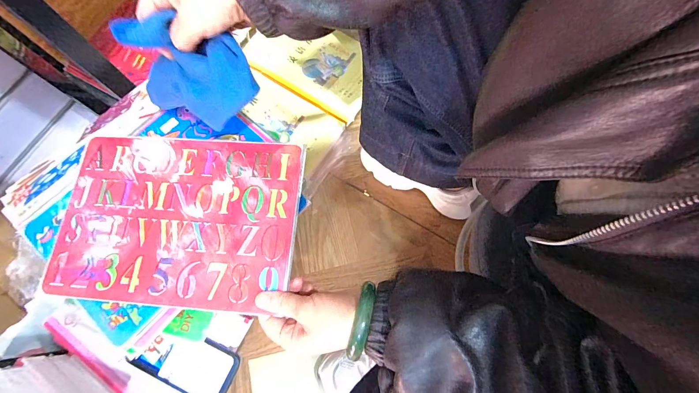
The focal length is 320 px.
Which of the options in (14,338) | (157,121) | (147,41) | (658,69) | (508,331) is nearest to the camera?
(658,69)

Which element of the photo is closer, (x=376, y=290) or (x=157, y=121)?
(x=376, y=290)

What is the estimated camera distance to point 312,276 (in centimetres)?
64.2

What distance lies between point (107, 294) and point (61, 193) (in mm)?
140

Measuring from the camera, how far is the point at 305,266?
651 millimetres

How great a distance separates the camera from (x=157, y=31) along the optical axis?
29.4 centimetres

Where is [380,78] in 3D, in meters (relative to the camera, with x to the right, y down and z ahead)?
(0.037, -0.139, 0.379)

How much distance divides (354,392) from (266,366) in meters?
0.230

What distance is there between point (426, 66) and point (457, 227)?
40.4 cm

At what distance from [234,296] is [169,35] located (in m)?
0.258

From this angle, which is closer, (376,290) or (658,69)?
(658,69)

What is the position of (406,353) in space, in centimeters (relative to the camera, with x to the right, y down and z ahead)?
(4.4, 12.2, 25.0)

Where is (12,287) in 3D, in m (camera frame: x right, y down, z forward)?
(-0.616, 0.167, 0.590)

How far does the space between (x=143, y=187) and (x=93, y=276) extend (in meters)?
0.107

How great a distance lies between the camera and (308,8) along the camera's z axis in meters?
0.267

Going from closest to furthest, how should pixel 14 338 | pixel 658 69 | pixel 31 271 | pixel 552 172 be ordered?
pixel 658 69 → pixel 552 172 → pixel 14 338 → pixel 31 271

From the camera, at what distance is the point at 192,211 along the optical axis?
36.1cm

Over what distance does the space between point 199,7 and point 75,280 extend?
1.019 feet

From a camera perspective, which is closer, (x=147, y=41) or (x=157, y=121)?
(x=147, y=41)

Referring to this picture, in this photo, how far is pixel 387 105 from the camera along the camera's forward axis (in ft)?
1.380

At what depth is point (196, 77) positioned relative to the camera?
314 millimetres

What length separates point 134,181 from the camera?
37.6cm

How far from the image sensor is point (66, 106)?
60.6 centimetres
